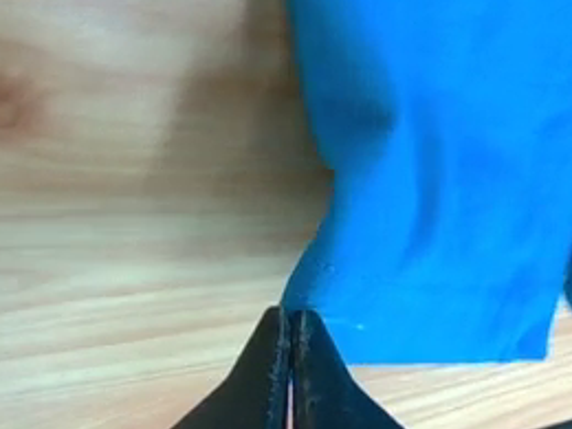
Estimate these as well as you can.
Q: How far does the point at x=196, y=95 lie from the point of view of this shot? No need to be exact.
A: about 6 in
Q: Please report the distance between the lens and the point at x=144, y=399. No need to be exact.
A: about 7 in
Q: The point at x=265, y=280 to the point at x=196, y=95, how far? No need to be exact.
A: about 2 in
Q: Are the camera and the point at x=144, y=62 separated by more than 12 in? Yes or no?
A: no
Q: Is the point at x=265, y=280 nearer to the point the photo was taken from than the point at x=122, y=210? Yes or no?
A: no
